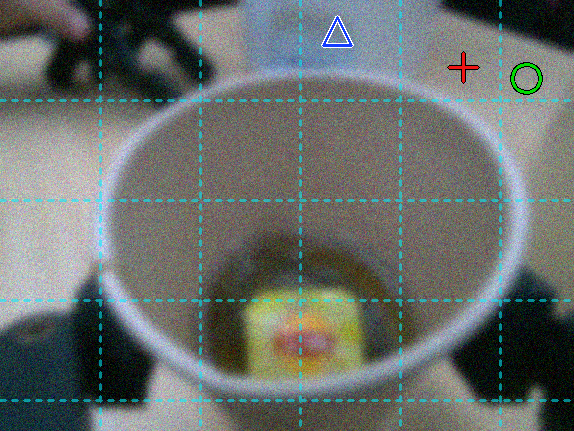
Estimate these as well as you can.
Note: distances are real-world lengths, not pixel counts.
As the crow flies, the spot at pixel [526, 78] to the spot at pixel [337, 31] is 8.8 in.
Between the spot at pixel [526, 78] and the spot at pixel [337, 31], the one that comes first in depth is the spot at pixel [337, 31].
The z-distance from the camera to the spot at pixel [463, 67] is 16.4 in.
